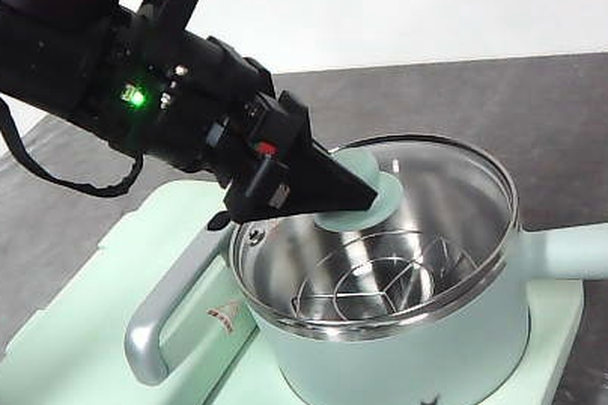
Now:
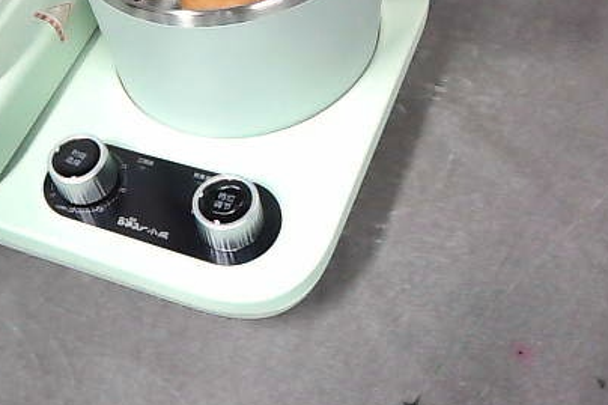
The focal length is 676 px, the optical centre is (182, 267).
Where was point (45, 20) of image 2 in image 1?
[217, 316]
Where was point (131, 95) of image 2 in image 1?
[288, 382]
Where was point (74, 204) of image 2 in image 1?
out of view
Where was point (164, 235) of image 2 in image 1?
out of view
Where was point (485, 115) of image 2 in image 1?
out of view
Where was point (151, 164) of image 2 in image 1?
out of view
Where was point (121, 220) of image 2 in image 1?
out of view
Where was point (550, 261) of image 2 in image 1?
out of view
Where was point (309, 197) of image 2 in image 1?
out of view
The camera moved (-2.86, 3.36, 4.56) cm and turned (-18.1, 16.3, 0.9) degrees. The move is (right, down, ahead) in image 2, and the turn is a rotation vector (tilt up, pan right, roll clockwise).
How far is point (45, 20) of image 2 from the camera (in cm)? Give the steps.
Same point in image 1: (217, 316)
Lens distortion: small
Without the rotation = (217, 316) rotated by (18.1, -16.3, -0.9) degrees = (17, 97)
Parallax in y = 97 - 20 = 77 px
Pixels from centre = 97 - 267 = -170 px
Depth = (focal length * move down - pixels from centre * move ahead) / parallax = (676 * 3.36 - (-170) * 4.56) / 77 = (2271.36 - (-775.2)) / 77 = 3046.56 / 77 = 39.6 cm
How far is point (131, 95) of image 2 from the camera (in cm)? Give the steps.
Same point in image 1: (288, 382)
Lens distortion: small
Without the rotation = (288, 382) rotated by (18.1, -16.3, -0.9) degrees = (93, 165)
Parallax in y = 165 - 95 = 70 px
Pixels from centre = 165 - 267 = -102 px
Depth = (focal length * move down - pixels from centre * move ahead) / parallax = (676 * 3.36 - (-102) * 4.56) / 70 = (2271.36 - (-465.12)) / 70 = 2736.48 / 70 = 39.1 cm
